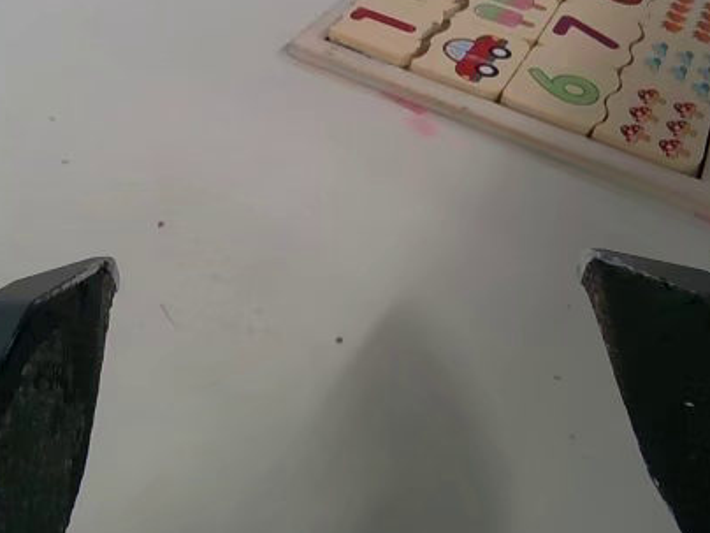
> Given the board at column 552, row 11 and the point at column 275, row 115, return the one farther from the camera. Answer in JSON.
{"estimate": "board at column 552, row 11"}
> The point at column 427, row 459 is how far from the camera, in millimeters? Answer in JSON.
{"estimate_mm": 127}
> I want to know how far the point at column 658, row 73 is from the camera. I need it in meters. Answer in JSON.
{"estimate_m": 0.222}
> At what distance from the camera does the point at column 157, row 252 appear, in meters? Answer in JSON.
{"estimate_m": 0.149}
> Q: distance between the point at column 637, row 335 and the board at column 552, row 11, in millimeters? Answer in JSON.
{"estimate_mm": 180}
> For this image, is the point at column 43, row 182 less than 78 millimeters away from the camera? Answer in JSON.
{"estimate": false}
